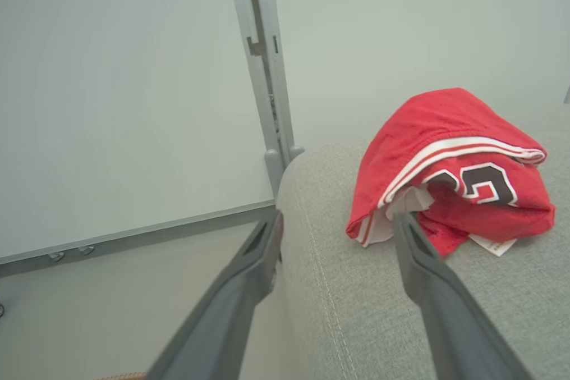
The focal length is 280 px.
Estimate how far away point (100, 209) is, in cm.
70.5
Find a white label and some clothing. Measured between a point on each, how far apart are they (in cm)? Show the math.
White label: pixel (497, 248), depth: about 23.6 cm
Clothing: pixel (450, 161), depth: about 21.7 cm
Difference across the image: about 8.8 cm
Depth difference = 23.6 - 21.7 = 1.9 cm
Distance = sqrt(difference across the image^2 + depth difference^2) = sqrt(8.8^2 + 1.9^2) = 9.0 cm
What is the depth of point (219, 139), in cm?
69.9
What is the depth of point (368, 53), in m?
0.68
